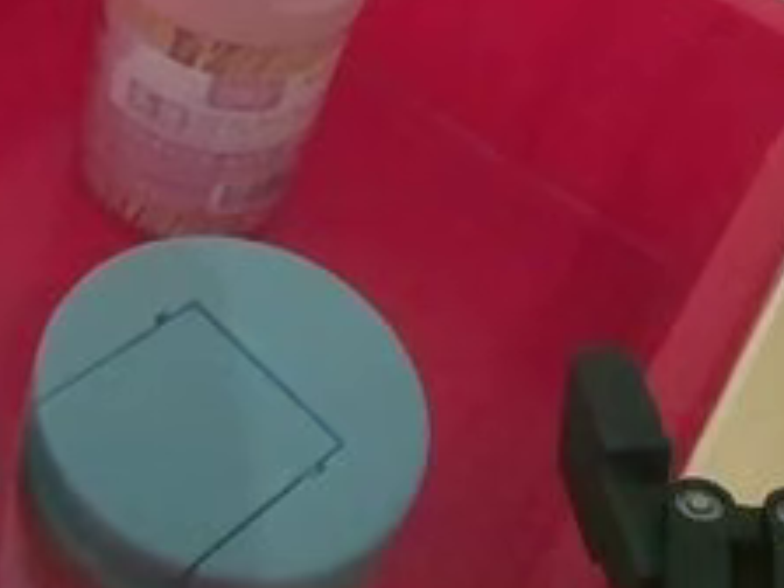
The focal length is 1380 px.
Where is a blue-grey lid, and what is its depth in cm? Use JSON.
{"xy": [225, 418], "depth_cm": 16.5}
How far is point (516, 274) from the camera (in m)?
0.302
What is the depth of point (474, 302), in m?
0.295
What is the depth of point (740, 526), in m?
0.150
